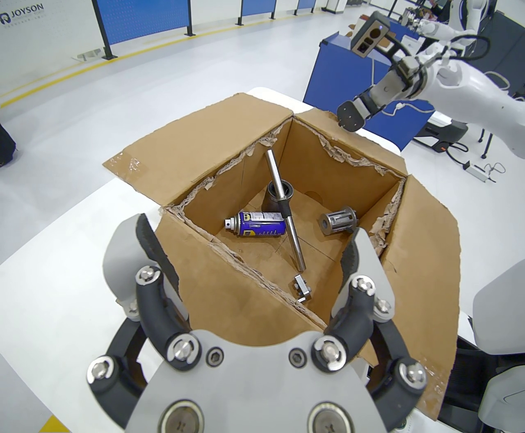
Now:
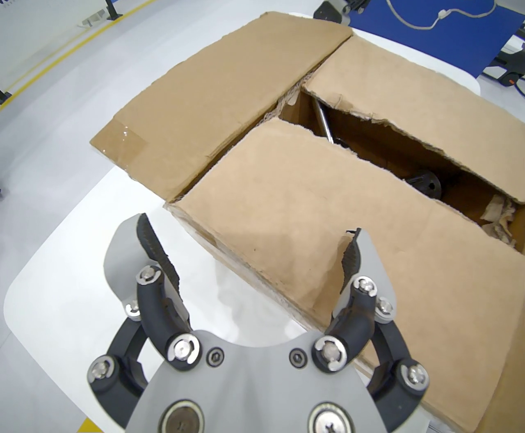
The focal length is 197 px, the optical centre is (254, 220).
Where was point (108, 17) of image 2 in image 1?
[103, 56]
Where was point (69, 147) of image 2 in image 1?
[43, 167]
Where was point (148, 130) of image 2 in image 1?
[151, 161]
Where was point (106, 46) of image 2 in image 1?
[98, 81]
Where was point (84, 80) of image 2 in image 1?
[70, 107]
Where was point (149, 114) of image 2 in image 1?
[152, 151]
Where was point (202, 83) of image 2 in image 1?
[191, 135]
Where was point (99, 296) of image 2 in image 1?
[75, 295]
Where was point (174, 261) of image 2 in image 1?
hidden
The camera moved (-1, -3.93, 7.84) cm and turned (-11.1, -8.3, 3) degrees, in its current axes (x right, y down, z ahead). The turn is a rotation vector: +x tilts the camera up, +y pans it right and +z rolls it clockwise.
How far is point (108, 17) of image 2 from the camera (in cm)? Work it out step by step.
In image 1: (103, 56)
Lens distortion: too large to triangulate
Depth by eye ≈ 190.6 cm
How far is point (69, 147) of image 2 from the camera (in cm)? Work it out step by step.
In image 1: (43, 167)
Lens distortion: too large to triangulate
Depth by eye ≈ 123.9 cm
